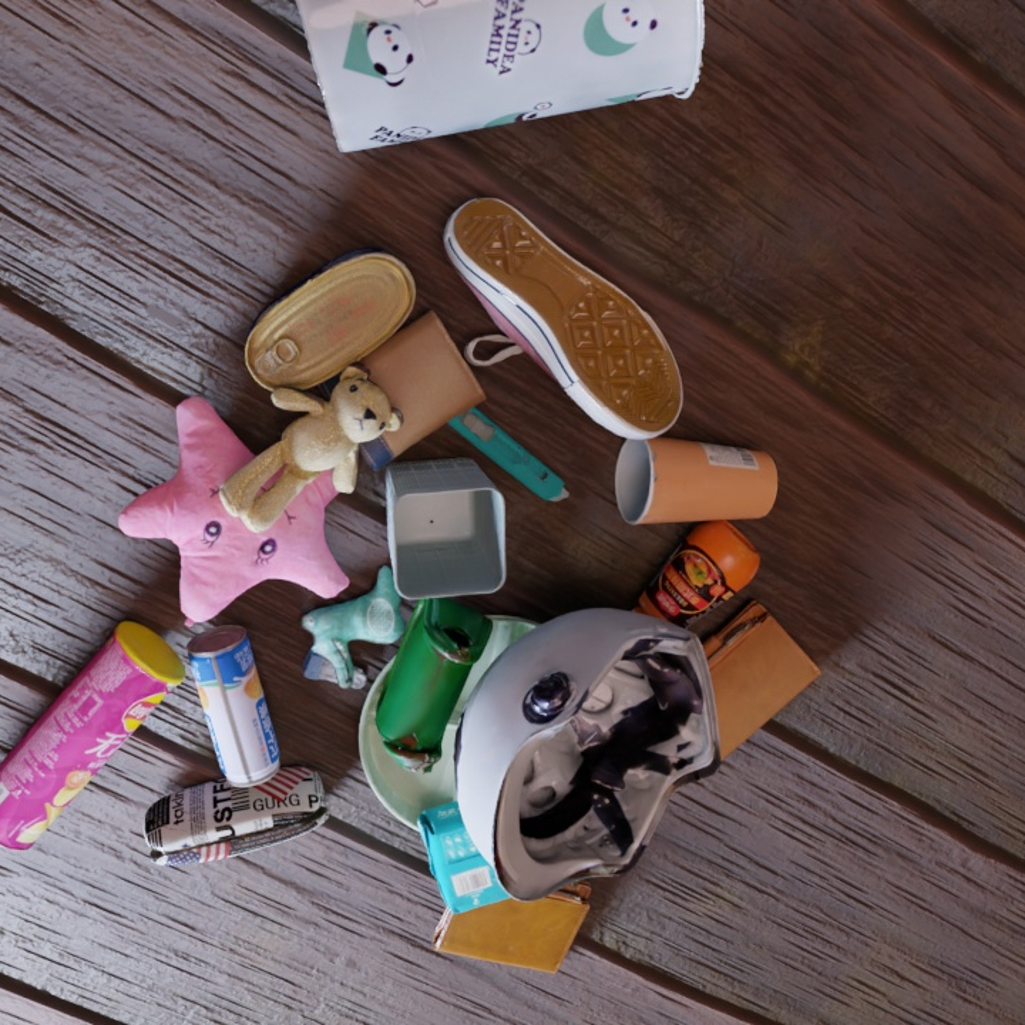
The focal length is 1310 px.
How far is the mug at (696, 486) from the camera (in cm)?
112.5
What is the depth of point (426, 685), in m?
1.06
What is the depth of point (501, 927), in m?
1.24
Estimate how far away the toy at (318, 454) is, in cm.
102.2
